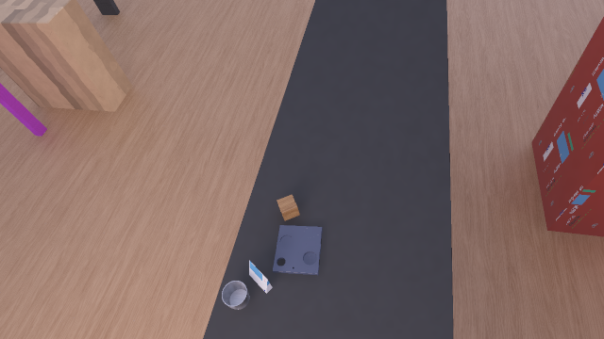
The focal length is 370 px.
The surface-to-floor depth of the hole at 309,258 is 0.008 meters.
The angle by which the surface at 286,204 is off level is 1 deg.
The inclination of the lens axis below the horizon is 53 deg.
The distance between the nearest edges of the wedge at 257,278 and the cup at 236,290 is 0.027 meters.
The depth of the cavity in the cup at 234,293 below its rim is 0.040 meters.
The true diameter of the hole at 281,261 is 0.021 meters.
